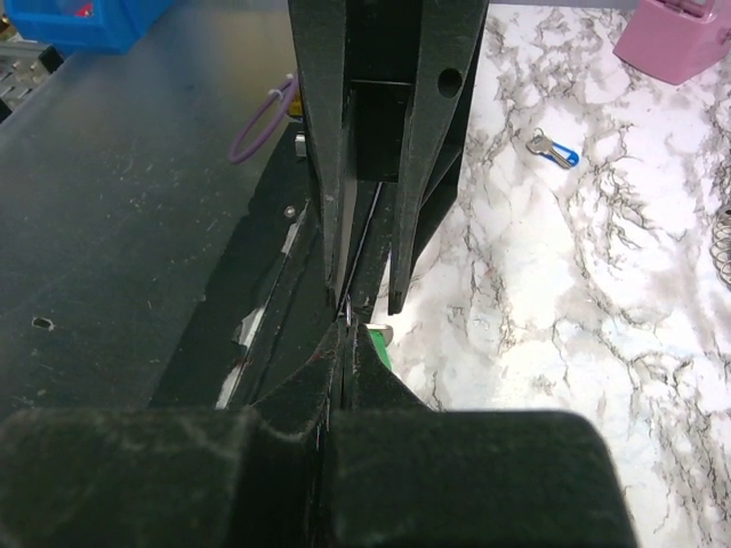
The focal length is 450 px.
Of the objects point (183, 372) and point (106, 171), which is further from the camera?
point (106, 171)

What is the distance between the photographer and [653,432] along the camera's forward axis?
0.310 meters

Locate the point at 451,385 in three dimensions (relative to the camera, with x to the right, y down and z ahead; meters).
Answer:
(0.063, 0.083, 0.341)

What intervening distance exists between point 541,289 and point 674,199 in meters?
0.170

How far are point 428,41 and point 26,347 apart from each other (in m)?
0.422

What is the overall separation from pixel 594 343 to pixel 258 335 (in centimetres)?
27.1

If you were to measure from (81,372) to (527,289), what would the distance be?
38.0 cm

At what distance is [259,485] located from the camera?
0.040 meters

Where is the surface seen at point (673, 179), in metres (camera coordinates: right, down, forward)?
(0.298, -0.095, 0.433)

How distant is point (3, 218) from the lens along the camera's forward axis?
1.572ft

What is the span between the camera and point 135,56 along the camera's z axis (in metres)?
0.638

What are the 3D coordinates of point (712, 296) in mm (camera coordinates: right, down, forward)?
(281, 16, 362)

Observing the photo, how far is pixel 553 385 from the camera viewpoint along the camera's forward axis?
1.096 ft

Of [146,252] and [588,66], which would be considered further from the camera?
[588,66]

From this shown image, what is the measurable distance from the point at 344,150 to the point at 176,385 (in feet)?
0.908

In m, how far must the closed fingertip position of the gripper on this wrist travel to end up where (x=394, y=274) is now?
0.027

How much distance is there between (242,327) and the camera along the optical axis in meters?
0.378

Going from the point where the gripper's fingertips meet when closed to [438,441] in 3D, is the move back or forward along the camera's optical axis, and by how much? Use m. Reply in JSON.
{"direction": "back", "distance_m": 0.117}

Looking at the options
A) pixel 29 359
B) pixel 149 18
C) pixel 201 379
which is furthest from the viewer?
pixel 149 18

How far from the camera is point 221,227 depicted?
0.444 m

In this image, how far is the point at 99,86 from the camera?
23.75 inches

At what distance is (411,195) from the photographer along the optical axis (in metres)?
0.156

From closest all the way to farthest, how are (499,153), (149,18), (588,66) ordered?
(499,153)
(588,66)
(149,18)

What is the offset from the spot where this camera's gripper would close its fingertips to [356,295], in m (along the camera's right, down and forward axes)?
(-0.004, -0.003, 0.246)

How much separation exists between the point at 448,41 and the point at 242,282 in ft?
1.002

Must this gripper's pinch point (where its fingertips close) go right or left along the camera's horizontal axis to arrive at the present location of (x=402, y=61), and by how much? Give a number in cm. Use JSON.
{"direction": "right", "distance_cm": 1.9}
